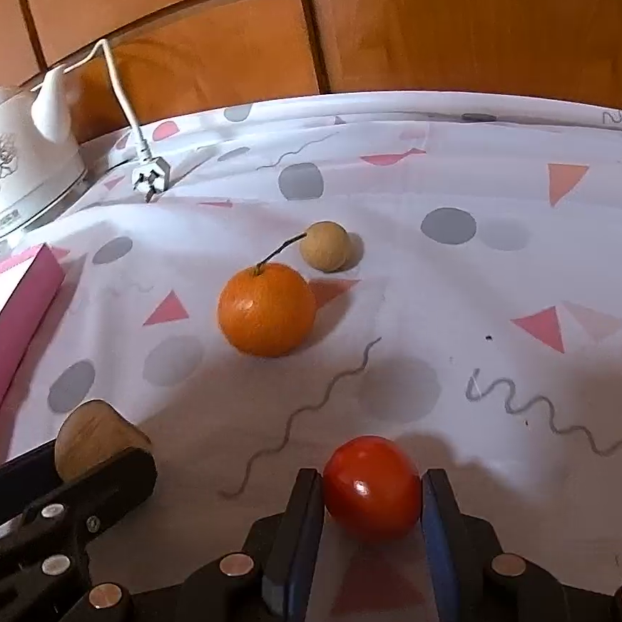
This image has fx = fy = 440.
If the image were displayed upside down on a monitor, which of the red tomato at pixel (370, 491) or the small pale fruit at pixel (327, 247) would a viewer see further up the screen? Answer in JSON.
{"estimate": "the red tomato"}
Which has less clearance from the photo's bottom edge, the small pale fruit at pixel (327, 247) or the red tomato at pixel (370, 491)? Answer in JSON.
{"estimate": "the red tomato"}
